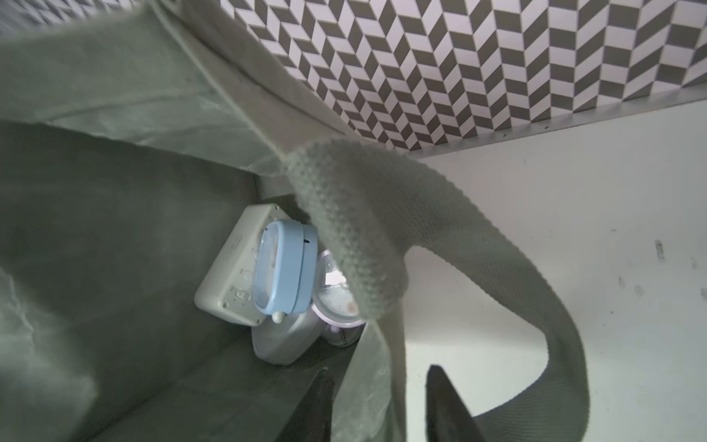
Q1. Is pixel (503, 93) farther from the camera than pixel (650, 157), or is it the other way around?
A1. pixel (503, 93)

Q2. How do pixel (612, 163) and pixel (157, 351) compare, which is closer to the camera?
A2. pixel (157, 351)

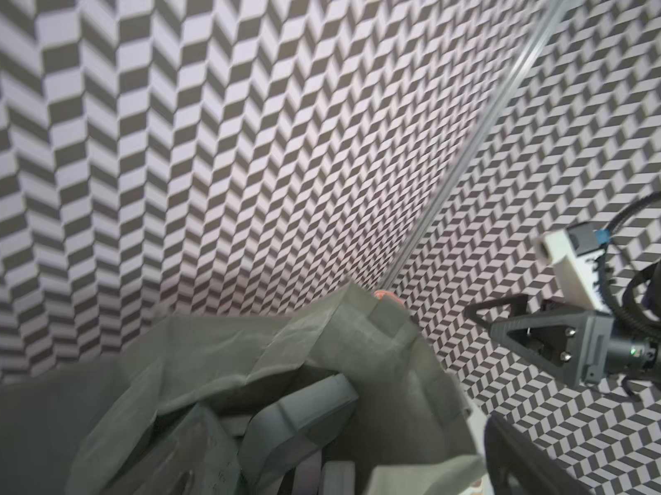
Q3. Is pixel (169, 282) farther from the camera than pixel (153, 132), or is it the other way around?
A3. pixel (169, 282)

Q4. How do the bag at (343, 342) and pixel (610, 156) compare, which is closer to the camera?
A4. bag at (343, 342)

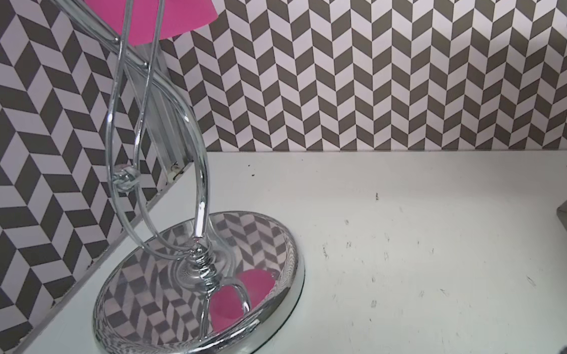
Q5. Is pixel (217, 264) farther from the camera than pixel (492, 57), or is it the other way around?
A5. pixel (492, 57)

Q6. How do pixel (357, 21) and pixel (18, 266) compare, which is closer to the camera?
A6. pixel (18, 266)

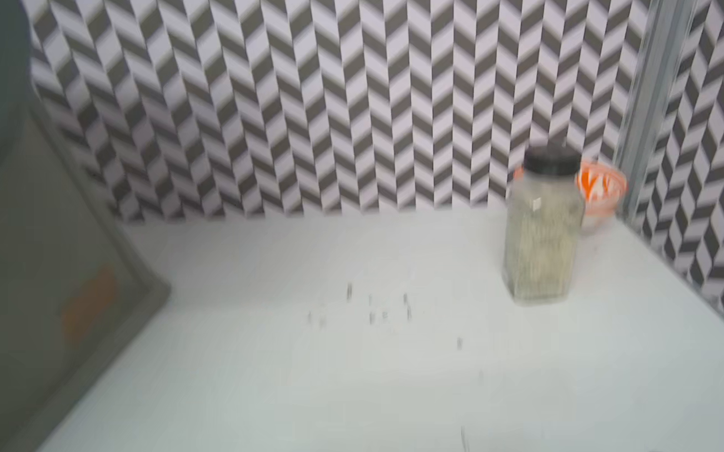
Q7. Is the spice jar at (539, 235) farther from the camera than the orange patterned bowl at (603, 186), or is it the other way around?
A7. orange patterned bowl

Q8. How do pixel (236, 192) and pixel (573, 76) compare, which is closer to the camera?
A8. pixel (573, 76)

